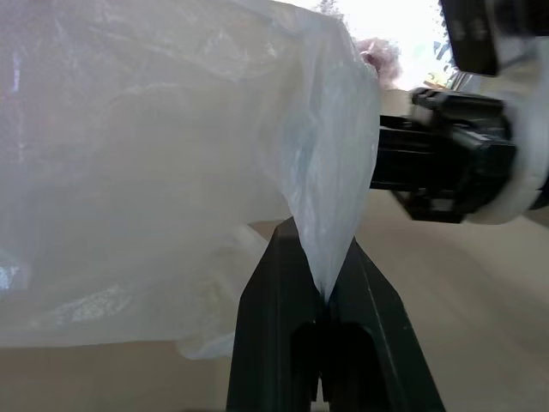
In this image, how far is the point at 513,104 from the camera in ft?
0.451

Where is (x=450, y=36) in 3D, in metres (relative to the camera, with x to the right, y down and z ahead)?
(0.080, -0.077, 0.150)

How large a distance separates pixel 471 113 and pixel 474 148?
0.068 feet

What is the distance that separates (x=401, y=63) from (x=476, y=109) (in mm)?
483

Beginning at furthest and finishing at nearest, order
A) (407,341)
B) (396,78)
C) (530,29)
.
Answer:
(396,78) > (530,29) > (407,341)

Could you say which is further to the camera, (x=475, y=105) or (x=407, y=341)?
(x=475, y=105)

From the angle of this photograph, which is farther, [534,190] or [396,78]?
[396,78]

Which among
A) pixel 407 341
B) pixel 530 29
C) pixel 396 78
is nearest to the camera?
pixel 407 341

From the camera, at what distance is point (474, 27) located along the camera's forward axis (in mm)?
135

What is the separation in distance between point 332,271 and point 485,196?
0.363 ft

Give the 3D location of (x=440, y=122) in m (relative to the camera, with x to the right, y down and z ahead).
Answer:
(0.073, -0.038, 0.147)

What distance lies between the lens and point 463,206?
0.481ft

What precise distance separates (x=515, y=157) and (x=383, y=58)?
0.458 m

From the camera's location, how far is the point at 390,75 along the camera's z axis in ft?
1.803

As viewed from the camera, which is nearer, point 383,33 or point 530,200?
point 530,200

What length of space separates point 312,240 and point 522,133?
0.118 meters

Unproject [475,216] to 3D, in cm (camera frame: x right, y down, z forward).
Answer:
(9.2, 0.4, 15.3)

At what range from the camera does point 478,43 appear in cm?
13.8

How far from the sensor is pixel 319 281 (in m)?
0.065

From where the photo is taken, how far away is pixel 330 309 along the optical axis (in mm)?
62

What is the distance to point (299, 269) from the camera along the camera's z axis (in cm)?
6.5

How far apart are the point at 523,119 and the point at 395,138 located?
5.0cm

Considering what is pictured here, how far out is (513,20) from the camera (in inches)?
4.93
